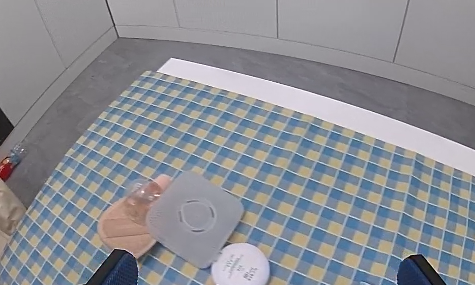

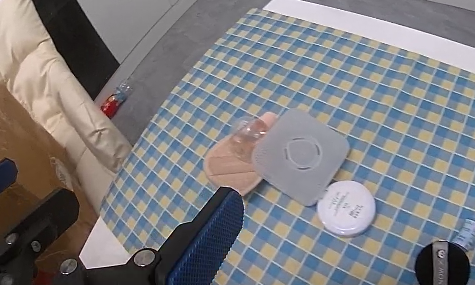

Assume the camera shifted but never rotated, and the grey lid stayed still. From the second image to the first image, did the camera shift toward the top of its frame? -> yes
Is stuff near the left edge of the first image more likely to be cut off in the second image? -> no
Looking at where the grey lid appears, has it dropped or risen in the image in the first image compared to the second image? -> dropped
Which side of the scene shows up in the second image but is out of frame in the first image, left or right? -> left
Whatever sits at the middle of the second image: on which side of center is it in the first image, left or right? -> left
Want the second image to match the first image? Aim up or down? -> up
